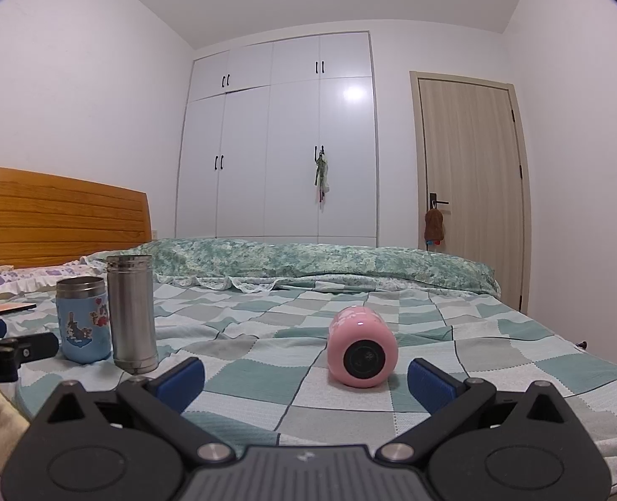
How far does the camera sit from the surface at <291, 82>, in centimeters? 234.5 cm.
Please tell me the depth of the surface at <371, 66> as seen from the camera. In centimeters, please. 220.3 cm.
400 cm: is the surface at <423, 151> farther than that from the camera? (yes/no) No.
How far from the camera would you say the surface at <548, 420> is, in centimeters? 5.8 cm.
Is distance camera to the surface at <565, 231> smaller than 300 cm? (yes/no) Yes.
